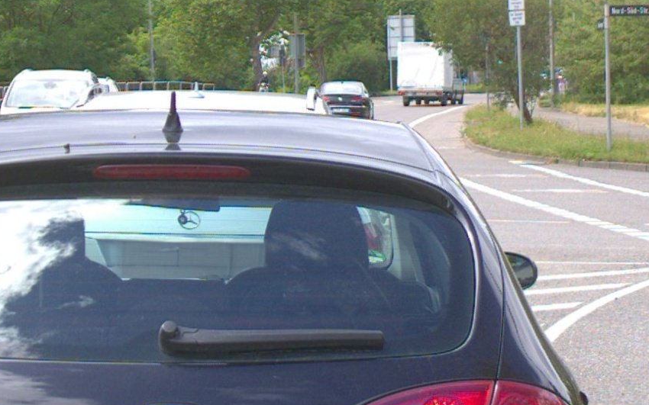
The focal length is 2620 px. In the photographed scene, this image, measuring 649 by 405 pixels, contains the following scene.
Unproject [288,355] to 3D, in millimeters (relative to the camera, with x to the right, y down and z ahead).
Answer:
(-72, 301, 5186)

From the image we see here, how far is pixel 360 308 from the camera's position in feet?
17.5

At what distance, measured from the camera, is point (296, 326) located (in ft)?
17.4

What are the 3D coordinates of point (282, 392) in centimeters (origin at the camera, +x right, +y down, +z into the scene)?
(-8, 33, 465)

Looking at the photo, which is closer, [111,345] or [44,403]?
[44,403]

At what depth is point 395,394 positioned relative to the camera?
4.71 metres

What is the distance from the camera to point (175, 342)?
5.12m

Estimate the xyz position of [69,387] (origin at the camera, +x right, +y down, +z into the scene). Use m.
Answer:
(-0.45, 0.32, 4.57)

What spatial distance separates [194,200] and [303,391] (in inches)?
21.3

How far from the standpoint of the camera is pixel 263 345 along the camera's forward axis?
5352mm

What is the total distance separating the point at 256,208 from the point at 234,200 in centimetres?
7

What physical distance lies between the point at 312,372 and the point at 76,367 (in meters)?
0.58

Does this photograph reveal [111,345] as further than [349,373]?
Yes

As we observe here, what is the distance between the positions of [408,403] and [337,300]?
4.07 ft

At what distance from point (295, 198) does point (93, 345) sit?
580mm

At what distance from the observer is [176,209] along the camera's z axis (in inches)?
195

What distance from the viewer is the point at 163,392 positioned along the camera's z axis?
182 inches

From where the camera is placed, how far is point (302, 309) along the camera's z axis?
5.36 meters

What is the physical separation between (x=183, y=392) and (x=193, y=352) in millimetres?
454

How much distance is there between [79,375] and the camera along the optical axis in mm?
4938
